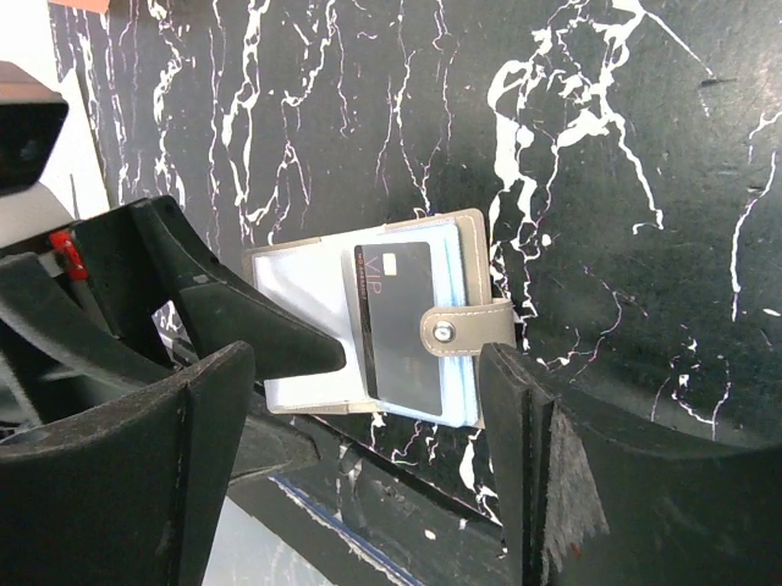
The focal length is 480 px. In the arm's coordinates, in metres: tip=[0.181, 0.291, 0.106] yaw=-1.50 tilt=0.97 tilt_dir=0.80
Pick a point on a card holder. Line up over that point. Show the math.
Card holder: at (455, 335)
Going straight down, the gripper lands at: (486, 312)
Gap right in the image ≈ -0.012 m
Gap up in the image ≈ -0.010 m
Image right, in the arm's axes = (cos(yaw), sin(yaw)) = (cos(-1.50), sin(-1.50)) = (0.071, -0.997)
Image up, in the arm's axes = (-sin(yaw), cos(yaw)) = (0.997, 0.071)
Move = gap right * image right + gap up * image up = -0.012 * (0.071, -0.997) + (-0.010) * (0.997, 0.071) = (-0.011, 0.011) m
Target = tip + move = (0.181, 0.291) + (-0.011, 0.011) = (0.170, 0.302) m
Length of the move = sqrt((-0.011)^2 + 0.011^2) = 0.016 m
Lined up before moving (within 0.02 m)? 0.016 < 0.02, so yes
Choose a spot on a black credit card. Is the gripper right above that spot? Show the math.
Black credit card: at (395, 283)
Going straight down, the gripper lands at: (486, 312)
Gap right in the image ≈ -0.058 m
Gap up in the image ≈ 0.004 m
Image right, in the arm's axes = (cos(yaw), sin(yaw)) = (cos(-1.50), sin(-1.50)) = (0.071, -0.997)
Image up, in the arm's axes = (-sin(yaw), cos(yaw)) = (0.997, 0.071)
Move = gap right * image right + gap up * image up = -0.058 * (0.071, -0.997) + 0.004 * (0.997, 0.071) = (0.000, 0.058) m
Target = tip + move = (0.181, 0.291) + (0.000, 0.058) = (0.181, 0.349) m
Length of the move = sqrt(0.000^2 + 0.058^2) = 0.058 m
Lined up (within 0.02 m)? 0.058 >= 0.02, so no
